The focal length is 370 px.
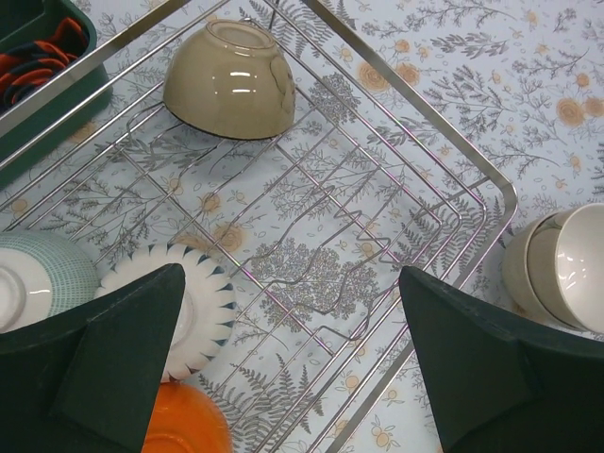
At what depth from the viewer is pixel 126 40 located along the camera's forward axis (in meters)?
0.27

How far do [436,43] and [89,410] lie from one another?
503mm

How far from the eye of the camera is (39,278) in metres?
0.26

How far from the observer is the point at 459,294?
0.358ft

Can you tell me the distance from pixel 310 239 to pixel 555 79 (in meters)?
0.39

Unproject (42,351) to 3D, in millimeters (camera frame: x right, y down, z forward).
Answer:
(-47, 23, 68)

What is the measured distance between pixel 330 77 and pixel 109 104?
235mm

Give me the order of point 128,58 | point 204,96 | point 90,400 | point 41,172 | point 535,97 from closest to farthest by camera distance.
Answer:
point 90,400, point 204,96, point 41,172, point 128,58, point 535,97

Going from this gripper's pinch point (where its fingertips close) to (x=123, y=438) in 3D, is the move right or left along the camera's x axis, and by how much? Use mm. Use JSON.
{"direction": "left", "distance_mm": 45}

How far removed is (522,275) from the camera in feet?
1.12

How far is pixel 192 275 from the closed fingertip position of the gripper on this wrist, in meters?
0.15

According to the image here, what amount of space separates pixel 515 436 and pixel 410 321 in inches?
2.59

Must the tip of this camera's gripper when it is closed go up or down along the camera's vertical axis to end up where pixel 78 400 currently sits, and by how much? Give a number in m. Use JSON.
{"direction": "down", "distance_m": 0.019}

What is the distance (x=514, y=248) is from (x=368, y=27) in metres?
0.30

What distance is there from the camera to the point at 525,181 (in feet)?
1.42

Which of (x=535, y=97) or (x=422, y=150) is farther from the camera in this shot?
(x=535, y=97)

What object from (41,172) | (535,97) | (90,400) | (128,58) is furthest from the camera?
(535,97)

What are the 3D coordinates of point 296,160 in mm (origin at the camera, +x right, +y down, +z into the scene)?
(2, -72, 388)

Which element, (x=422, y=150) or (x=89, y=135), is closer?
(x=89, y=135)

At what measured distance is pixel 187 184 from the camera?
362mm

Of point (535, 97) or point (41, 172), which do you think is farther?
point (535, 97)

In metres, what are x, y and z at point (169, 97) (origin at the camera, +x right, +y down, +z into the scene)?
(-0.096, -0.101, 0.282)

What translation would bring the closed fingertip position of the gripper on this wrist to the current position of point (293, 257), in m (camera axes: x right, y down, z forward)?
(0.000, 0.009, 0.217)

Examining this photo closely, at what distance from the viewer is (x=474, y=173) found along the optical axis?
16.62 inches

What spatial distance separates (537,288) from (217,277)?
28.1cm

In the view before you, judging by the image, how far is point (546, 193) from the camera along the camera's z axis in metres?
0.43

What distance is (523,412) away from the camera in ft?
0.23
